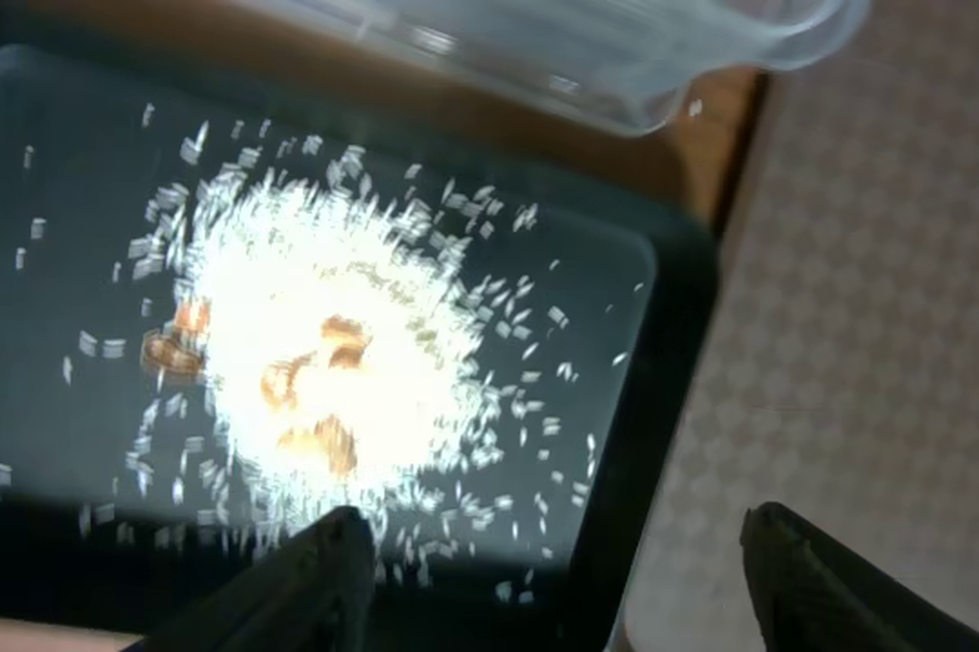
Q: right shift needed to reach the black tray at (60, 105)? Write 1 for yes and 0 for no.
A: 0
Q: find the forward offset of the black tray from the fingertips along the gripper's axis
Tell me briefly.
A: That'd be 0.140 meters.
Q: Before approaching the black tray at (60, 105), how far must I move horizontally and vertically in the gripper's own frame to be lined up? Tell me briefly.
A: Go 0.167 meters left and 0.053 meters up.
